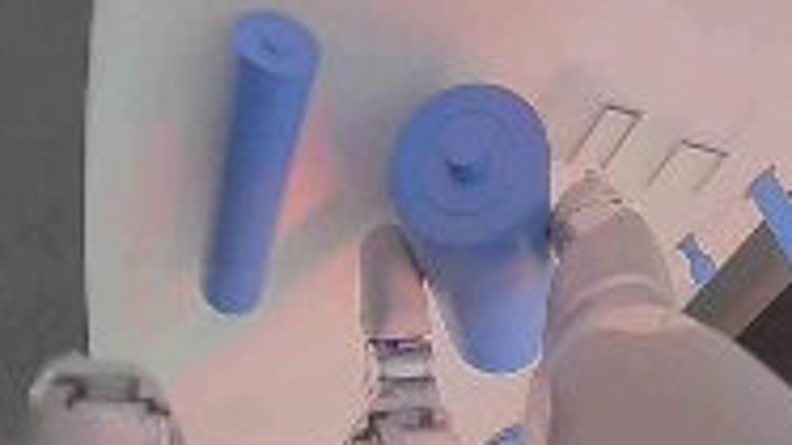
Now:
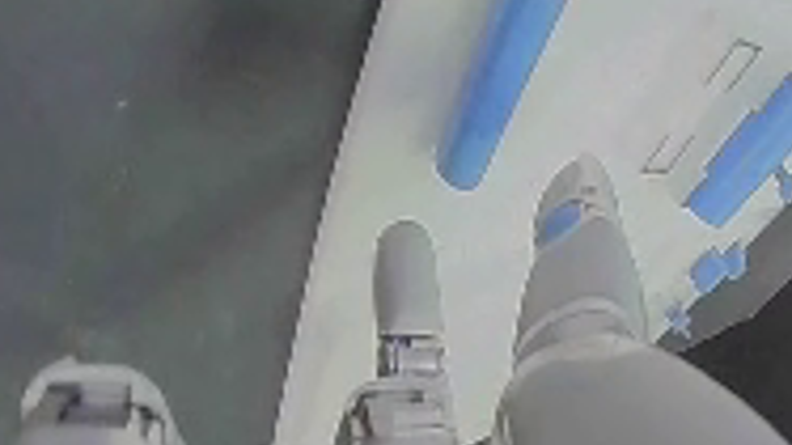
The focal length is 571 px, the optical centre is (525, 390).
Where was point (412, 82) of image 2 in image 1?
[152, 181]
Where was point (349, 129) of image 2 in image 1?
[81, 244]
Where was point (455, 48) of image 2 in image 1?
[201, 135]
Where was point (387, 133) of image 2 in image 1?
[135, 245]
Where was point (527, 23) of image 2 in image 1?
[259, 97]
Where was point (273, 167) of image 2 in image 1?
[4, 291]
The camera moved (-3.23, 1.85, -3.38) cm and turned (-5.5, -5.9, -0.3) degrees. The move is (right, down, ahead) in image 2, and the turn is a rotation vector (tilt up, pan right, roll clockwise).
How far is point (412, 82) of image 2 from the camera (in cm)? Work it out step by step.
Match in image 1: (152, 181)
Lens distortion: too large to triangulate
Estimated depth ≈ 12.7 cm
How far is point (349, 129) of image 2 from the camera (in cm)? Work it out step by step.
Match in image 1: (81, 244)
Lens distortion: too large to triangulate
Estimated depth ≈ 12.7 cm
